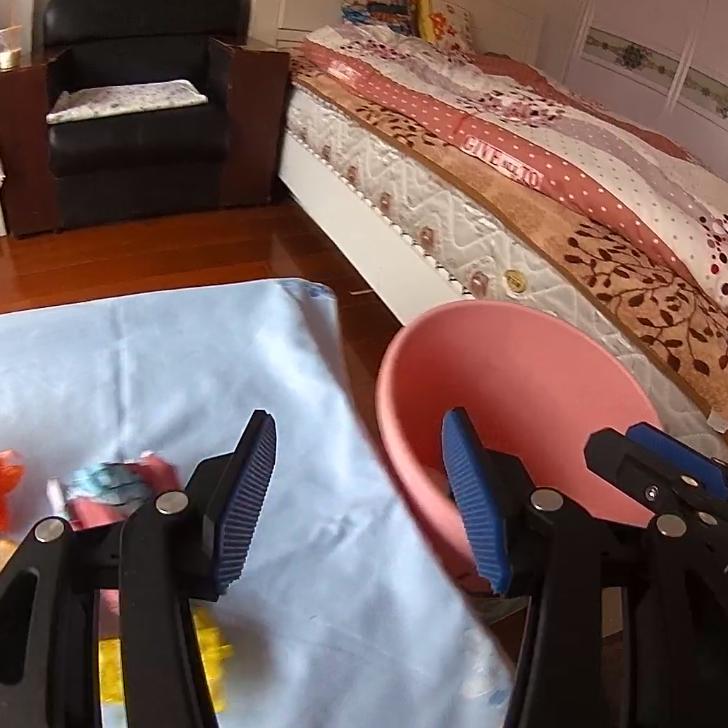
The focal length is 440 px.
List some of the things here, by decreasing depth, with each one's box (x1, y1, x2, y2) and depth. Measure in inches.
- pink plastic basin: [376, 300, 659, 577], 14.9 in
- red snack wrapper: [47, 452, 181, 631], 6.3 in

